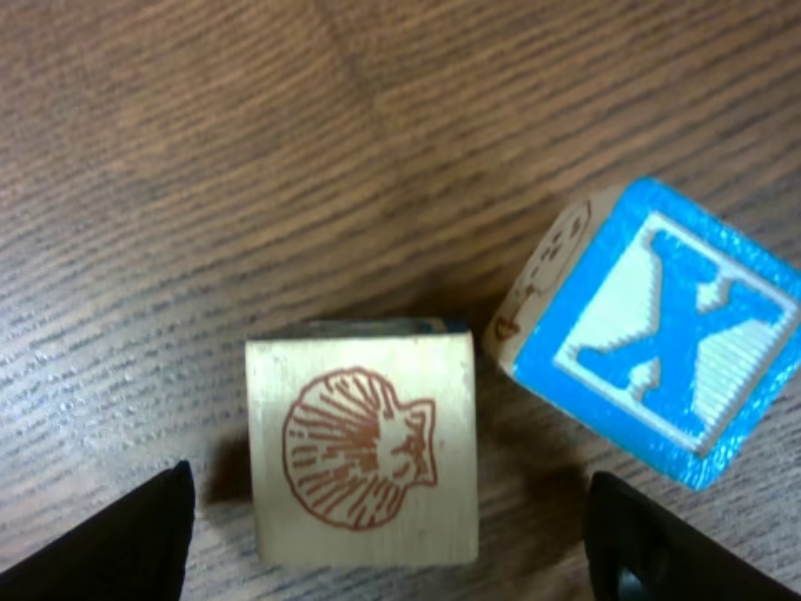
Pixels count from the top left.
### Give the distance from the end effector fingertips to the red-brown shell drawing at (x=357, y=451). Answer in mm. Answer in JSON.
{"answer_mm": 30}

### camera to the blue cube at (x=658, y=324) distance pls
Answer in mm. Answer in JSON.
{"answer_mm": 66}

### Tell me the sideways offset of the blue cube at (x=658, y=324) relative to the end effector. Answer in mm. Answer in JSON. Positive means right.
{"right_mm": 33}

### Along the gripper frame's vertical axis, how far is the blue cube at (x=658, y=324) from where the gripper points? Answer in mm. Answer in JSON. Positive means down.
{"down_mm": -41}

